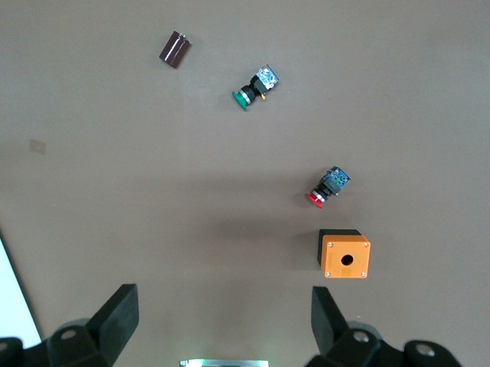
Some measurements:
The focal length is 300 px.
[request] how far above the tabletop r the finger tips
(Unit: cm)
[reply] roughly 40.4 cm
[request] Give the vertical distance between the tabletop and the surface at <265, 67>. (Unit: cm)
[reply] roughly 2.2 cm
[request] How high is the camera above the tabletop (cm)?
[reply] roughly 55.1 cm
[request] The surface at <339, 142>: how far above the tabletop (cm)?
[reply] roughly 0.0 cm
